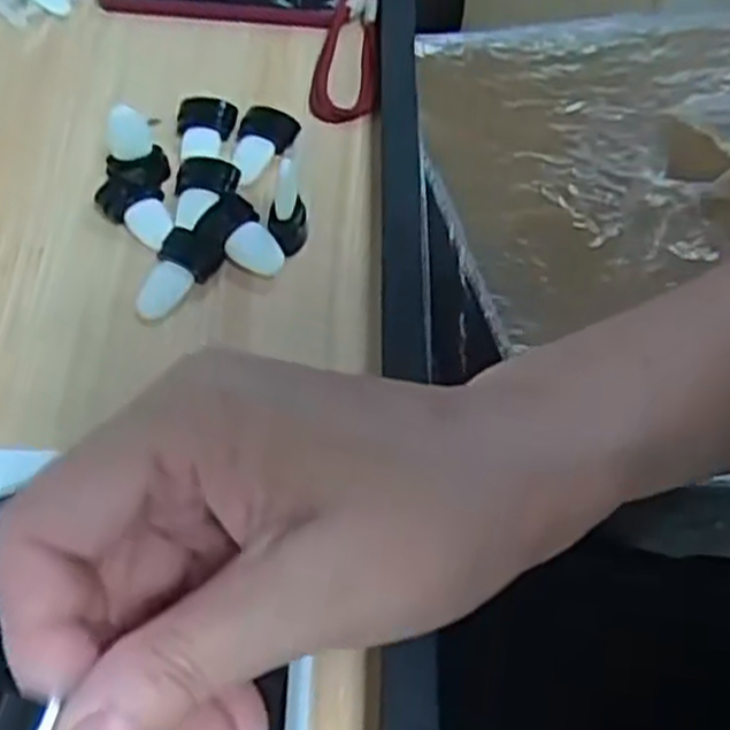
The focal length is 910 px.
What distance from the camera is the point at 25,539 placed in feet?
0.59

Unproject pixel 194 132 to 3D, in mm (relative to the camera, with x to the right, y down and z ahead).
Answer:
(-97, -133, 525)

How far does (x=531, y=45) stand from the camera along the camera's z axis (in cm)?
68.4

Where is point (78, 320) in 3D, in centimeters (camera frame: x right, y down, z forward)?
(-14.4, -2.3, 46.2)

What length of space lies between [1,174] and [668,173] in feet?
1.70

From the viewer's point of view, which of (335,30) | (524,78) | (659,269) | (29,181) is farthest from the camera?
(659,269)

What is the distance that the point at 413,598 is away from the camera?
0.18 metres

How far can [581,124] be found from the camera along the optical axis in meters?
0.72

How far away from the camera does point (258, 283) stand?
1.548 feet

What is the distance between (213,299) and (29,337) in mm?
92

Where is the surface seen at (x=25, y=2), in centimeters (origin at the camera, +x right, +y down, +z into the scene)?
(-22.5, -24.1, 61.2)

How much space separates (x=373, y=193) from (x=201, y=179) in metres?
0.09

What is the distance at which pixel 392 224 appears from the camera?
18.78 inches

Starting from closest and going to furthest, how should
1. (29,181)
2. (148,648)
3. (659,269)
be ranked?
(148,648) → (29,181) → (659,269)

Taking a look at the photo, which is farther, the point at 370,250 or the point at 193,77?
the point at 193,77

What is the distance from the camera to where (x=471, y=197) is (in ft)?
2.52

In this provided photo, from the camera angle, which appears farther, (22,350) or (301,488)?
(22,350)

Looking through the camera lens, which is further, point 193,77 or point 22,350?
point 193,77

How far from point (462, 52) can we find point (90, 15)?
10.42 inches

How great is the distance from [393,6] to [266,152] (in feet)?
0.46

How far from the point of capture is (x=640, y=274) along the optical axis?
0.79 meters

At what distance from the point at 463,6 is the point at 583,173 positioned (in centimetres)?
21.5

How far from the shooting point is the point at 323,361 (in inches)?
17.55
